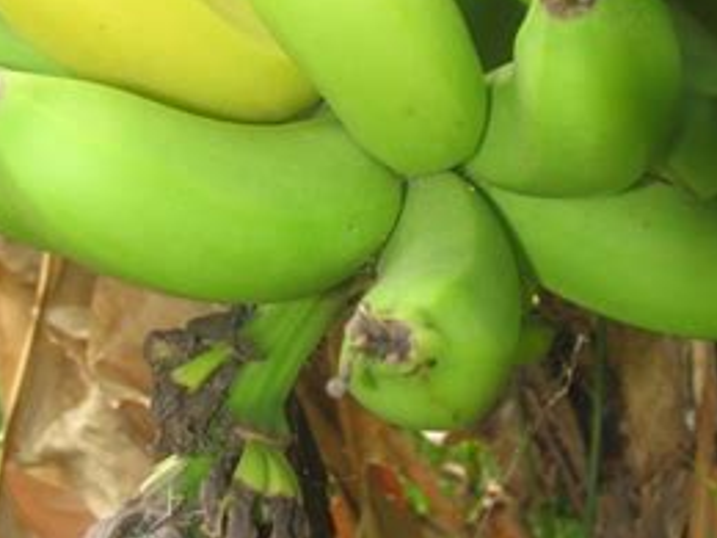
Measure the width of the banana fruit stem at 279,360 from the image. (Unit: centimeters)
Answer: 1.7
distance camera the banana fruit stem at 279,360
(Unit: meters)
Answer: 0.741
